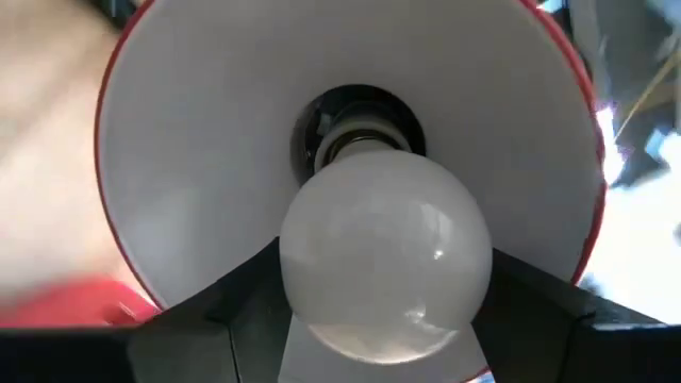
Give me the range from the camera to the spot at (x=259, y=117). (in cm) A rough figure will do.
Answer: ~12 cm.
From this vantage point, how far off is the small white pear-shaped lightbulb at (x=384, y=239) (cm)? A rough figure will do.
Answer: ~7 cm.
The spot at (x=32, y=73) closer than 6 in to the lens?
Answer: No.
